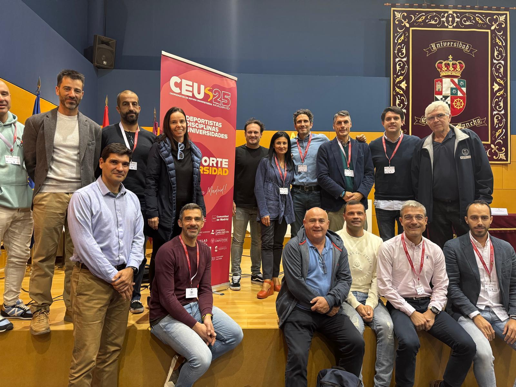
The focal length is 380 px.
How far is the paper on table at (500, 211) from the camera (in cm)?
403.5
